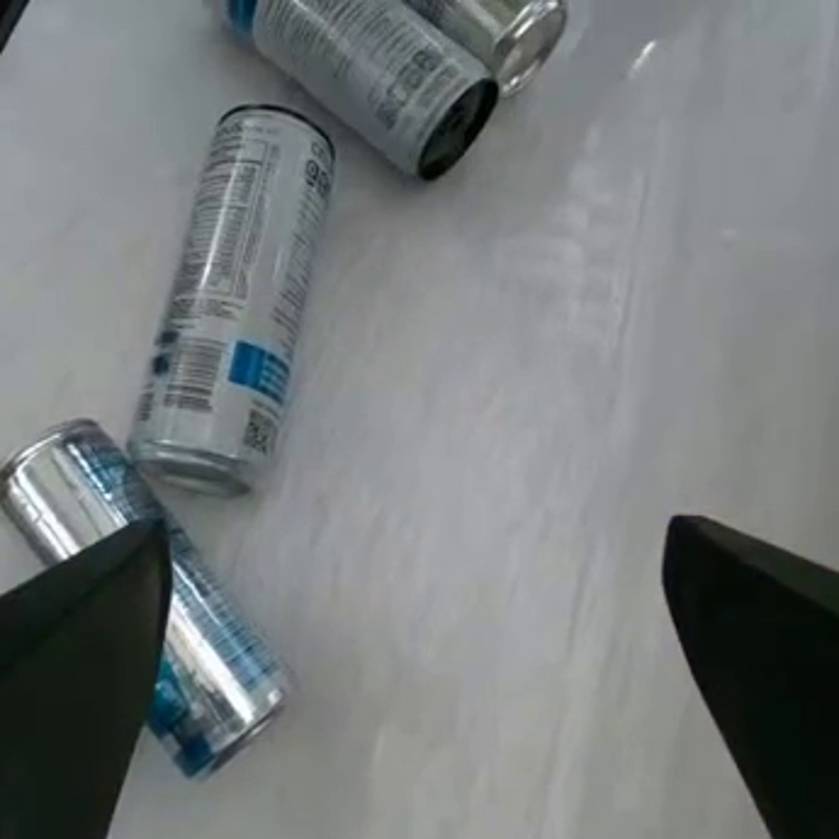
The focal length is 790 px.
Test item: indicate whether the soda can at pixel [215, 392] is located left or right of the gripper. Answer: In this image, the soda can at pixel [215, 392] sits on the gripper's left.
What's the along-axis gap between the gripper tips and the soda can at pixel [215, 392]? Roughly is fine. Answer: The approach-axis offset between the TCP and the soda can at pixel [215, 392] is 0.18 m.
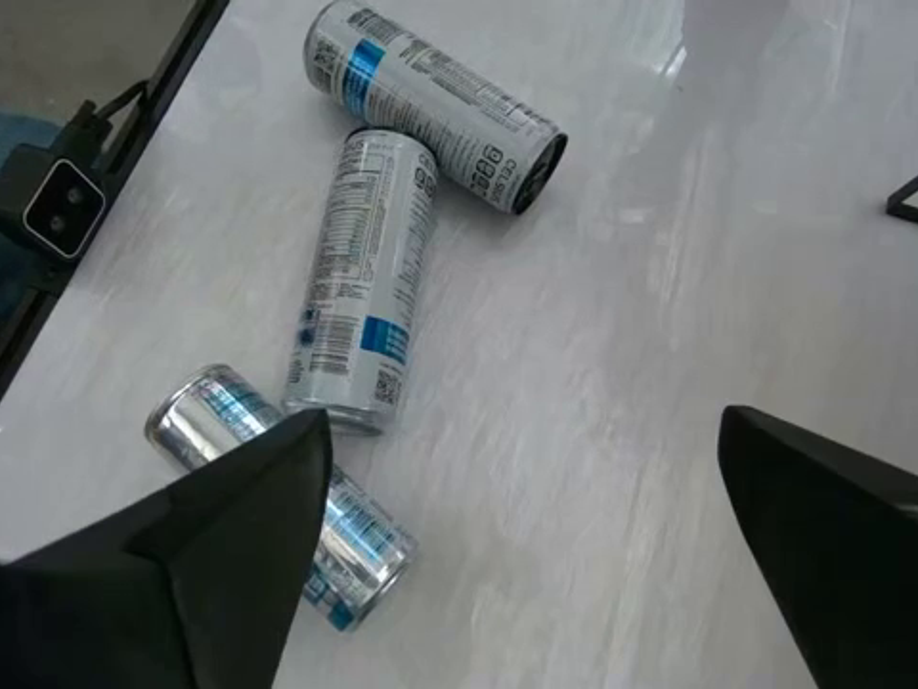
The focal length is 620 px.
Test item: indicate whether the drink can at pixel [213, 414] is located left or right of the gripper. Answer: In this image, the drink can at pixel [213, 414] sits on the gripper's left.
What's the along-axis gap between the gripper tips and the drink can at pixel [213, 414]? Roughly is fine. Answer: The approach-axis offset between the TCP and the drink can at pixel [213, 414] is 0.17 m.
